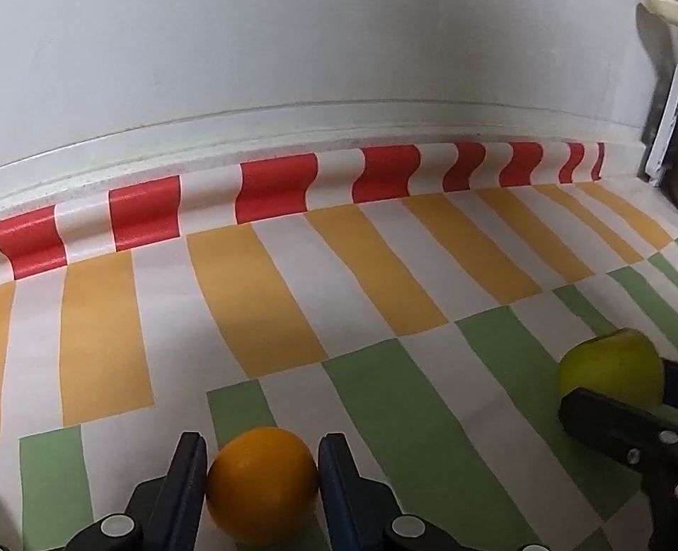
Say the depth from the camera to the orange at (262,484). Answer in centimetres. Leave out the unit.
10.0
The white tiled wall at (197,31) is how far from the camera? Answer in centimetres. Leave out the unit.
19.5
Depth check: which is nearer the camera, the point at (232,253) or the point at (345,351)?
point at (345,351)
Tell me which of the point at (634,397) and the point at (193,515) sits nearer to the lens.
point at (193,515)
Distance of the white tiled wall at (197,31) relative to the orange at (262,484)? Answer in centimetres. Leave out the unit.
21.2
